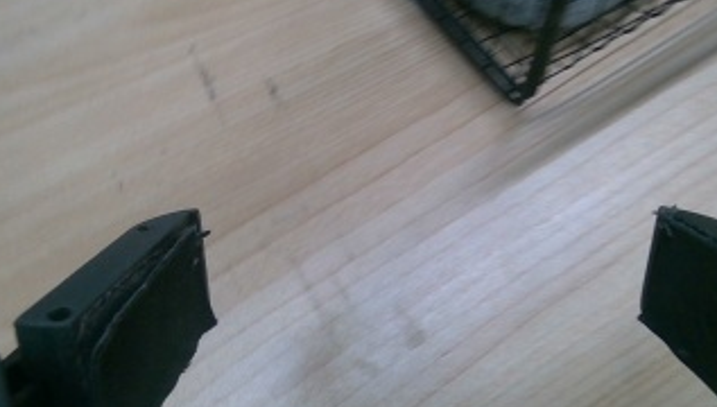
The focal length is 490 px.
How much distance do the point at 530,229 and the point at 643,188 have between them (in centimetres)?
3.9

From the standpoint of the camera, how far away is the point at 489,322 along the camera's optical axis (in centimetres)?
14.2

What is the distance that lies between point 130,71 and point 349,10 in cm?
9.0

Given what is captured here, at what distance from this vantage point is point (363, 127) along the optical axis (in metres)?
0.173

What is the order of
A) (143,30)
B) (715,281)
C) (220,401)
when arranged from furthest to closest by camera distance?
(143,30) > (220,401) > (715,281)

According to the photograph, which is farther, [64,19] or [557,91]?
[64,19]

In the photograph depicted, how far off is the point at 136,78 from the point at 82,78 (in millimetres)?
23

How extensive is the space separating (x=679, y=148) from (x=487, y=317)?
8.5 centimetres

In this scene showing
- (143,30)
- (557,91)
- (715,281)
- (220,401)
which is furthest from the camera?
(143,30)

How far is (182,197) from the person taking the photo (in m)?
0.171

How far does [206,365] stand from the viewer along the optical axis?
5.79 inches

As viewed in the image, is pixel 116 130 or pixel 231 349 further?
pixel 116 130

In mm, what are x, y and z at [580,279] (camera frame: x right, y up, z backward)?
(66, -22, -143)

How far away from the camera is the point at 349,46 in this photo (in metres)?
0.188

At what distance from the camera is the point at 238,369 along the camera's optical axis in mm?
146

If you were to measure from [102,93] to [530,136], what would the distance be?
0.162 meters

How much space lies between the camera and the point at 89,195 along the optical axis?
0.176m

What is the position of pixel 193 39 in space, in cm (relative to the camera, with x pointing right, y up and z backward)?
(-6.6, 6.6, -19.9)

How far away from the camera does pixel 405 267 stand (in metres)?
0.151

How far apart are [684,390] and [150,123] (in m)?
0.192

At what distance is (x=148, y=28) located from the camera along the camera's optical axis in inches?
8.06

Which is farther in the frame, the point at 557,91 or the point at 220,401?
the point at 557,91

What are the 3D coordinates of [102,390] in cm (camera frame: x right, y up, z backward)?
(-3.2, -2.3, -6.2)
